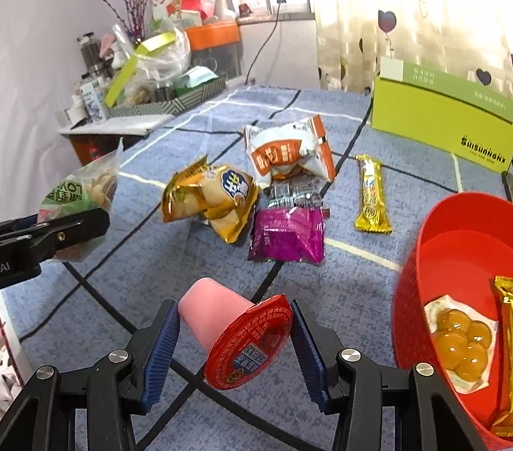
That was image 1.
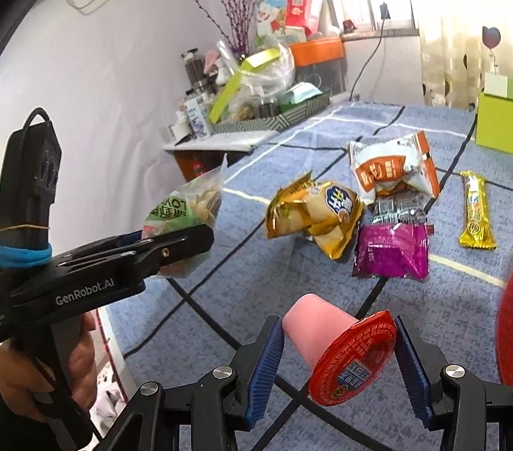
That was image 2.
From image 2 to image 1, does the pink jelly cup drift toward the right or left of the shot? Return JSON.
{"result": "left"}
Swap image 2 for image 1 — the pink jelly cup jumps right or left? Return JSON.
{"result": "left"}
